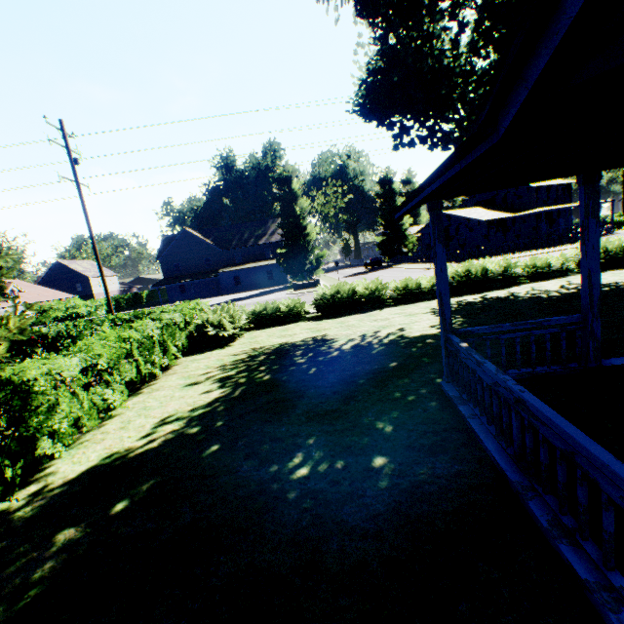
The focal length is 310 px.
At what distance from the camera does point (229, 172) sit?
61812 millimetres

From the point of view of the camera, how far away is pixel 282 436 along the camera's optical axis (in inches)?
216

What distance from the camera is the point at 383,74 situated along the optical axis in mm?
11664

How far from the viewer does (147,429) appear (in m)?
6.60

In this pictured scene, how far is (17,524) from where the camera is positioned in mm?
4355

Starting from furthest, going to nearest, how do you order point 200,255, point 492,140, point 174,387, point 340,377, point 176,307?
1. point 200,255
2. point 176,307
3. point 174,387
4. point 340,377
5. point 492,140

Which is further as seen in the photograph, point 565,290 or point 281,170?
point 281,170

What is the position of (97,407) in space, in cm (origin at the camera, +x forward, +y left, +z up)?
(734, 503, -224)

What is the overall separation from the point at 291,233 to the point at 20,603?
40.1 meters

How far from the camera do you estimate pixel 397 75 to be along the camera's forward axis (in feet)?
36.5

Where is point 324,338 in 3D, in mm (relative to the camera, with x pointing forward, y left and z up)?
(11672, -456, -1003)

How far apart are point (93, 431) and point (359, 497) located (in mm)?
5944

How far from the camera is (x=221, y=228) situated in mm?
55000

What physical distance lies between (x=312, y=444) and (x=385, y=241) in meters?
50.9

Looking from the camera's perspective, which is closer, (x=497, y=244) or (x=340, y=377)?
(x=340, y=377)

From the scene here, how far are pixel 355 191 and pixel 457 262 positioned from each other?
165 ft

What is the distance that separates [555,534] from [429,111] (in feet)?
40.3

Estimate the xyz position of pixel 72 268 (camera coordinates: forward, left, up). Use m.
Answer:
(63.97, 49.08, 8.90)

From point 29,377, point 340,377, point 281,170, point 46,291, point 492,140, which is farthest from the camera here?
point 46,291

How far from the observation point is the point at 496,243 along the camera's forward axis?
42.0m

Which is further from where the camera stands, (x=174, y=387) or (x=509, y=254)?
(x=509, y=254)

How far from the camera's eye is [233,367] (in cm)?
1001

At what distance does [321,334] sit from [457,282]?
8.53 metres
